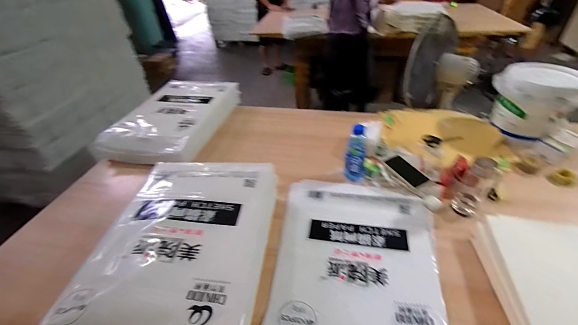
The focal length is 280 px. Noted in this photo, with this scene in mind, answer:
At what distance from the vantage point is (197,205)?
0.73m

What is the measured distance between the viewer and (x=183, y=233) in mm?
669

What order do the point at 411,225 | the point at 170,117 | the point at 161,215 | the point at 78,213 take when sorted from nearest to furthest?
the point at 161,215 → the point at 411,225 → the point at 78,213 → the point at 170,117

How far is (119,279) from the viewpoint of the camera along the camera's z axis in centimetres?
58.7

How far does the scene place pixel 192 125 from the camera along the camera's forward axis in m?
1.16

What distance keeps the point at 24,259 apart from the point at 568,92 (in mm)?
1836

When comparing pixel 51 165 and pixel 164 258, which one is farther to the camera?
pixel 51 165

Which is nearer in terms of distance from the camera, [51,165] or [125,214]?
[125,214]

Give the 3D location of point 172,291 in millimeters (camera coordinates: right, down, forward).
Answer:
(-233, 259, 557)

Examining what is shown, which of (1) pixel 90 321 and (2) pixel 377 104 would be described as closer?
(1) pixel 90 321

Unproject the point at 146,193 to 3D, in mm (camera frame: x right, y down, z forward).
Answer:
(-402, 88, 783)

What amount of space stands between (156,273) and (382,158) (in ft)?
2.61

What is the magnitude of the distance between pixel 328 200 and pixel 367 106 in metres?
1.23

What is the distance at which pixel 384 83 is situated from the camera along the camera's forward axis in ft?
6.27

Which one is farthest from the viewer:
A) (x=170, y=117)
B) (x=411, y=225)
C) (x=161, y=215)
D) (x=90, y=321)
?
(x=170, y=117)

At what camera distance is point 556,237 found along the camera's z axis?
0.78 m

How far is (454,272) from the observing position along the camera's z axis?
2.300 ft

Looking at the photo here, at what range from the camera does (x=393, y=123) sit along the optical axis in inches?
47.02

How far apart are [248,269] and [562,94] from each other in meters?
1.17

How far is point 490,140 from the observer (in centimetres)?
103.6

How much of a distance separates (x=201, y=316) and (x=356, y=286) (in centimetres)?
37.1

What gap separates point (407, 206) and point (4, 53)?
186.3 cm

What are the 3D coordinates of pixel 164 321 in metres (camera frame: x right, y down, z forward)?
(-0.236, 0.300, 0.527)
